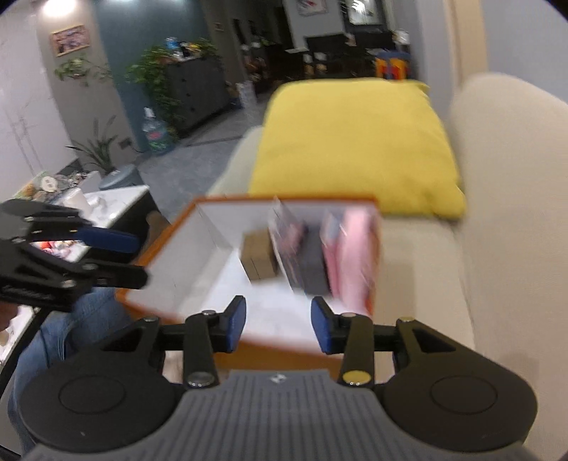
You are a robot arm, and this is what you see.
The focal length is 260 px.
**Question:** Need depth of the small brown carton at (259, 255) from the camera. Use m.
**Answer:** Around 0.375 metres.

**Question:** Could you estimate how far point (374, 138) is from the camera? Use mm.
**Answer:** Around 463 millimetres.

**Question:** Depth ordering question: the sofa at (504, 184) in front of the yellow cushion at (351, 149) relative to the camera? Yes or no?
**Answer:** Yes.

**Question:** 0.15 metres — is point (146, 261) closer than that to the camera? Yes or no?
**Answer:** No.

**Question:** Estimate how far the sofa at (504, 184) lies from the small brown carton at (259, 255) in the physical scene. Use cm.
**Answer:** Around 37.7 centimetres.

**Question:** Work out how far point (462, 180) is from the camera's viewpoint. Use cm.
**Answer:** Around 42.2 centimetres.

